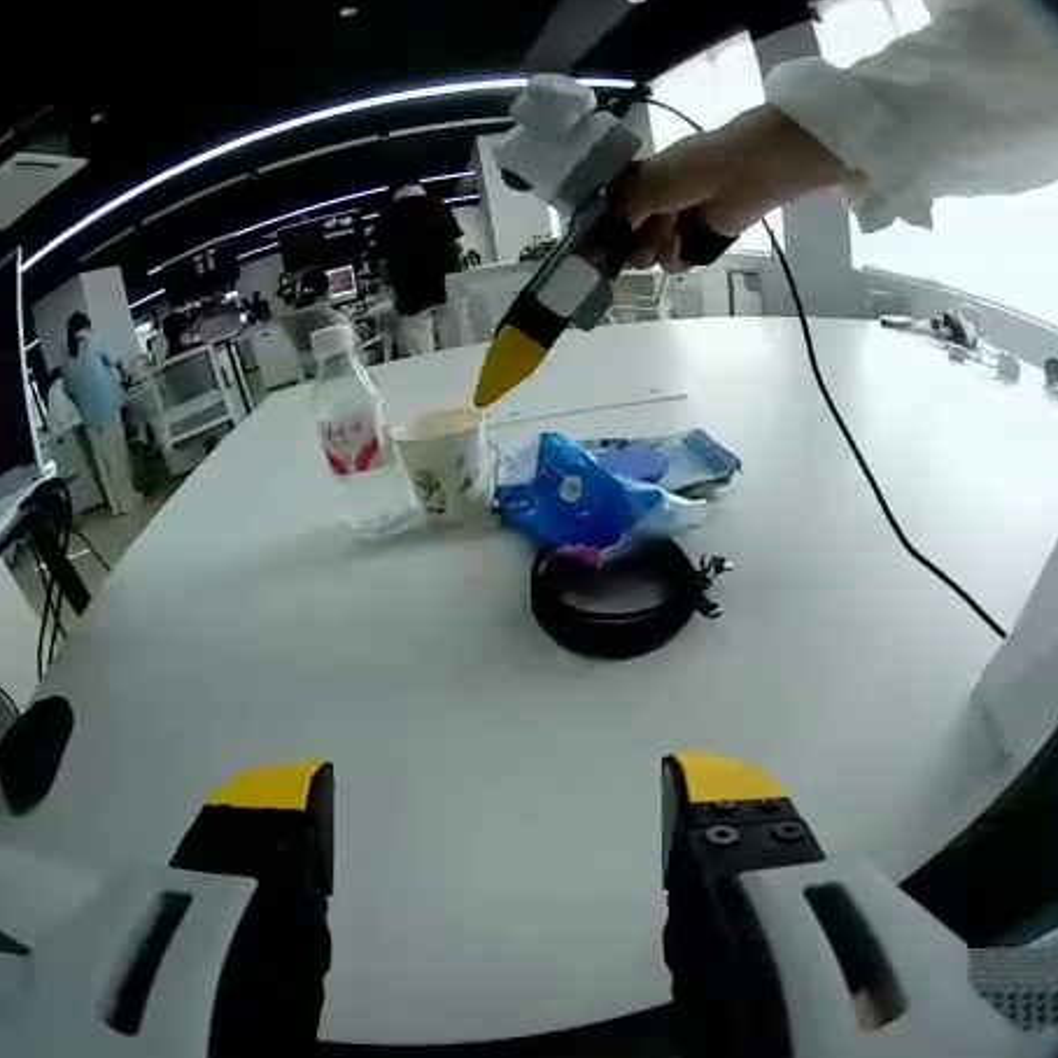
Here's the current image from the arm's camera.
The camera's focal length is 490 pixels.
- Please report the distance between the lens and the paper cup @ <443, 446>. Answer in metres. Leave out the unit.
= 0.360
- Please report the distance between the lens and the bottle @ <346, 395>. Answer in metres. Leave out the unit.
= 0.342
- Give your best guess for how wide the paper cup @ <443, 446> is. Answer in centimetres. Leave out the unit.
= 6.7
